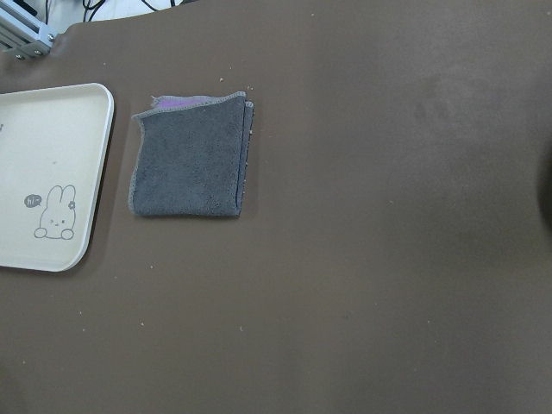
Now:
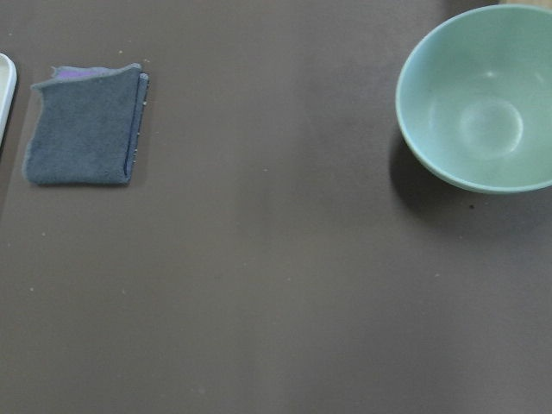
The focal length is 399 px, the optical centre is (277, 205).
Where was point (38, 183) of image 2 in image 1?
[144, 214]
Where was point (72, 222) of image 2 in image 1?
[180, 254]
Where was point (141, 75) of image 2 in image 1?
[247, 103]
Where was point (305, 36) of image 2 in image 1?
[425, 59]
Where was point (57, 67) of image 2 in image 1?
[157, 97]
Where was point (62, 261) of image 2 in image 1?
[172, 295]
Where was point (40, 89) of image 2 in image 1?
[141, 119]
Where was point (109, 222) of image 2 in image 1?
[220, 255]
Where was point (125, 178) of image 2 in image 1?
[237, 210]
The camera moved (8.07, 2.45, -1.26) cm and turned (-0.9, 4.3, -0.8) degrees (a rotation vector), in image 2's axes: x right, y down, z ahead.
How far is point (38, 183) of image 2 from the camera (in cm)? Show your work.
Same point in image 1: (144, 214)
Lens distortion: small
Corrected for the turn = (144, 214) rotated by (0.9, -4.3, 0.8) degrees = (110, 206)
Shift in x = 110 - 38 = 72 px
Pixels from centre = 110 - 277 = -167 px
Depth = (focal length * move right - pixels from centre * move ahead) / shift = (399 * 8.07 - (-167) * (-1.26)) / 72 = (3219.93 - 210.42) / 72 = 3009.51 / 72 = 41.8 cm
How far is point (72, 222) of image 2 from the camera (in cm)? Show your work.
Same point in image 1: (180, 254)
Lens distortion: small
Corrected for the turn = (180, 254) rotated by (0.9, -4.3, 0.8) degrees = (147, 247)
Shift in x = 147 - 72 = 75 px
Pixels from centre = 147 - 277 = -130 px
Depth = (focal length * move right - pixels from centre * move ahead) / shift = (399 * 8.07 - (-130) * (-1.26)) / 75 = (3219.93 - 163.8) / 75 = 3056.13 / 75 = 40.7 cm
